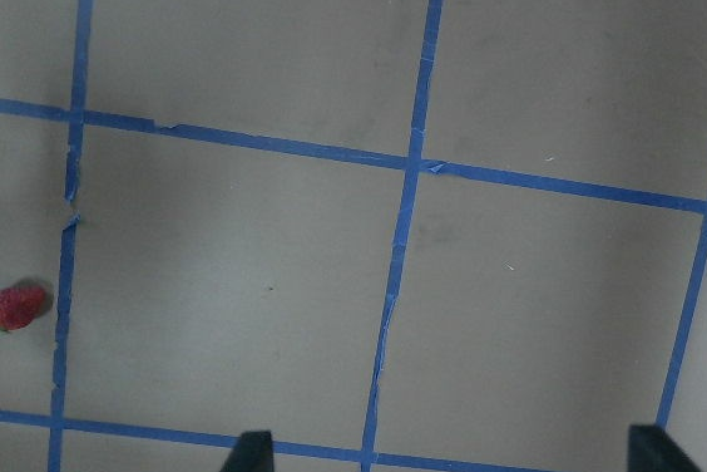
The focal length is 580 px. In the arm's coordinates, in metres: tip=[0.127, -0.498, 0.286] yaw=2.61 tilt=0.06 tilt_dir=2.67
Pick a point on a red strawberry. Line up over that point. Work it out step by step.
Red strawberry: at (20, 301)
Where the gripper would land: (399, 269)
Offset right in the image ≈ -0.273 m
Offset up in the image ≈ -0.012 m
Image right, in the arm's axes = (cos(yaw), sin(yaw)) = (cos(2.61), sin(2.61)) = (-0.862, 0.507)
Image up, in the arm's axes = (-sin(yaw), cos(yaw)) = (-0.507, -0.862)
Move = offset right × image right + offset up × image up = -0.273 × (-0.862, 0.507) + (-0.012) × (-0.507, -0.862) = (0.241, -0.128) m
New position = tip + move = (0.127, -0.498) + (0.241, -0.128) = (0.368, -0.626) m
Distance to move = √(0.241² + (-0.128)²) = 0.273 m
Lined up already (within 0.02 m)? 0.273 ≥ 0.02, so no
